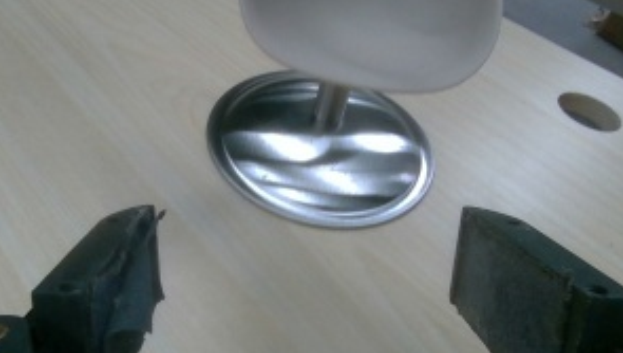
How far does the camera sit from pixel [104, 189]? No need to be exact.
24 cm.
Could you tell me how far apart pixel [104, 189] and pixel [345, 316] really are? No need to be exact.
15 cm.
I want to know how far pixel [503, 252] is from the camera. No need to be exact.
9 cm.
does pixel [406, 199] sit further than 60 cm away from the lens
No.
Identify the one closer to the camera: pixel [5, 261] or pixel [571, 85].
Pixel [5, 261].
